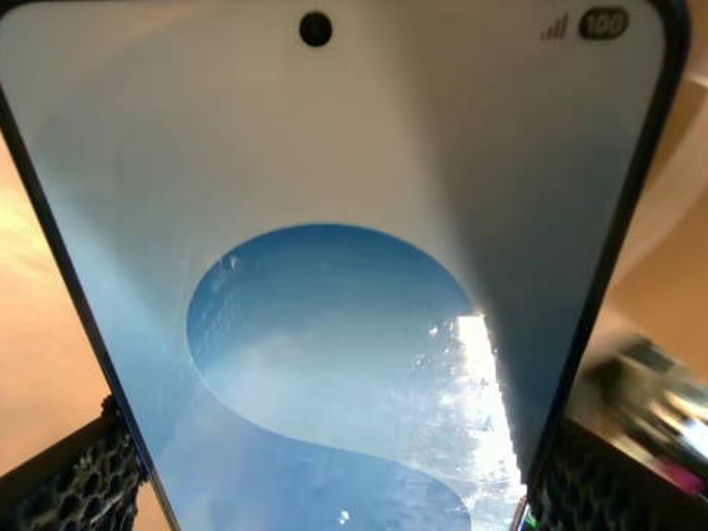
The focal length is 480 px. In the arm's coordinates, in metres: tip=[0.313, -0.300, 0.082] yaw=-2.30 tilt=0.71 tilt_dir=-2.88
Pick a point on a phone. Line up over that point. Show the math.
Phone: at (334, 176)
Going straight down, the gripper lands at: (335, 435)
Offset right in the image ≈ 0.007 m
Offset up in the image ≈ 0.053 m
Image right, in the arm's axes = (cos(yaw), sin(yaw)) = (cos(-2.30), sin(-2.30)) = (-0.666, -0.746)
Image up, in the arm's axes = (-sin(yaw), cos(yaw)) = (0.746, -0.666)
Move = offset right × image right + offset up × image up = 0.007 × (-0.666, -0.746) + 0.053 × (0.746, -0.666) = (0.035, -0.041) m
Goal = tip + move = (0.313, -0.300) + (0.035, -0.041) = (0.348, -0.341) m
Distance to move = √(0.035² + (-0.041)²) = 0.054 m
Lined up before the move (within 0.02 m)? 0.054 ≥ 0.02, so no
